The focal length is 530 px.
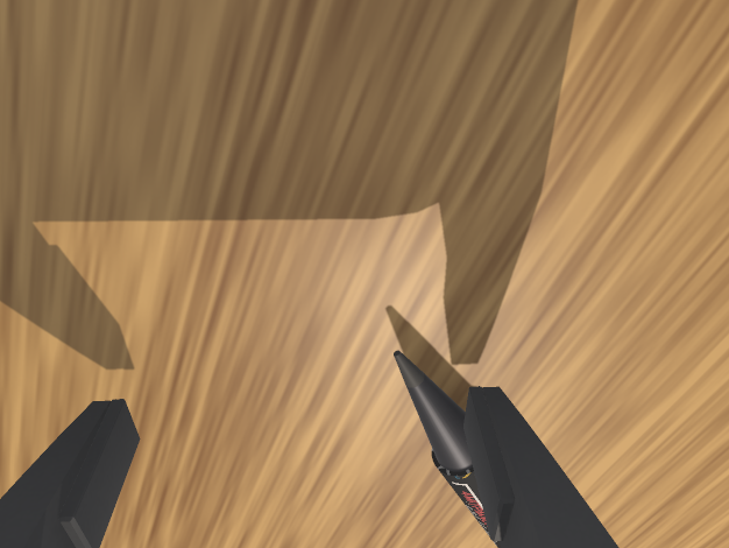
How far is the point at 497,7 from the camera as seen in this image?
0.238 ft

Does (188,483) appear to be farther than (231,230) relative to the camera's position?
Yes

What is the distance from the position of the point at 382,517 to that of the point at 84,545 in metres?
0.08

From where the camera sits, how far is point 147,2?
0.07 metres

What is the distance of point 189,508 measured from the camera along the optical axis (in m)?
0.13

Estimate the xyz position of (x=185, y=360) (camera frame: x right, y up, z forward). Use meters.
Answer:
(-0.036, -0.018, 0.107)

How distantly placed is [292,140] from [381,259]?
26mm

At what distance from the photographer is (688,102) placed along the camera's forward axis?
0.08 meters

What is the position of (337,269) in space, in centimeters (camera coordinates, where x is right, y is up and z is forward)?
(-0.5, 0.1, 9.5)

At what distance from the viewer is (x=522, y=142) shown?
83 mm

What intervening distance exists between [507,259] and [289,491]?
0.08 meters

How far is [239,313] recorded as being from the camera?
100mm

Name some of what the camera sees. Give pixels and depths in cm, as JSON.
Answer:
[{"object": "marker", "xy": [444, 435], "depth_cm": 10.4}]

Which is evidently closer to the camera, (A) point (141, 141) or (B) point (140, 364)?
(A) point (141, 141)

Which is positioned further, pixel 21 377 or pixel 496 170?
pixel 21 377

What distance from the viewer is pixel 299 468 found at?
12.6 cm

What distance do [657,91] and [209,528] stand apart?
14.1 cm

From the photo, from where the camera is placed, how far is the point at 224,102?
0.258ft
